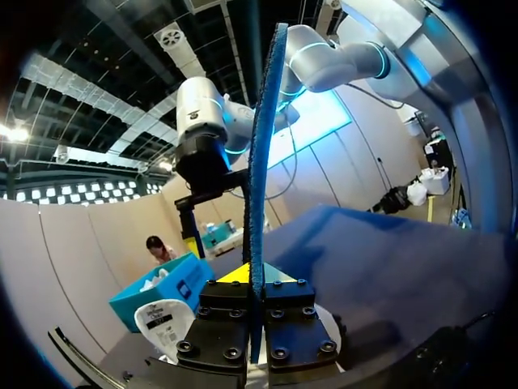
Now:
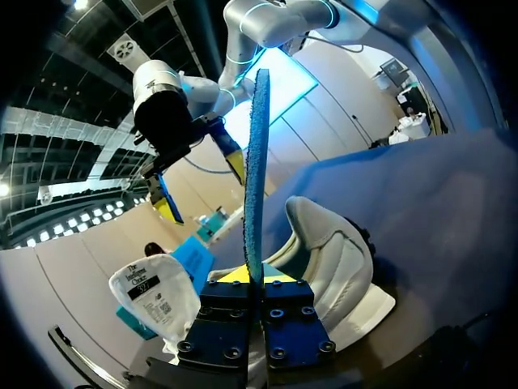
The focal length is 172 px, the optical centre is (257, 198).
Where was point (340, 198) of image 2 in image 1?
[342, 262]
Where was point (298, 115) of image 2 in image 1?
[325, 148]
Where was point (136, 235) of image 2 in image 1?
[141, 223]
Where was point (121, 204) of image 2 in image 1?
[134, 185]
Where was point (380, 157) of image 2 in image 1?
[390, 230]
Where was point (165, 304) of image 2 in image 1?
[173, 334]
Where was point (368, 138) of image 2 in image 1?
[388, 183]
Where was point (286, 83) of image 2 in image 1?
[322, 114]
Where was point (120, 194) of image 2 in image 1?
[135, 175]
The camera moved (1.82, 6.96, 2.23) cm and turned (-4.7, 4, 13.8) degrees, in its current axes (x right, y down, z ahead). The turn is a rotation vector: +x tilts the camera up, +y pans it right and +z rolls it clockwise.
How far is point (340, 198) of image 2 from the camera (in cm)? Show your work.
Same point in image 1: (342, 262)
Lens distortion: too large to triangulate
Depth ≈ 33.6 cm
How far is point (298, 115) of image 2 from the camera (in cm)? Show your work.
Same point in image 1: (325, 148)
Lens distortion: too large to triangulate
Depth ≈ 201.2 cm
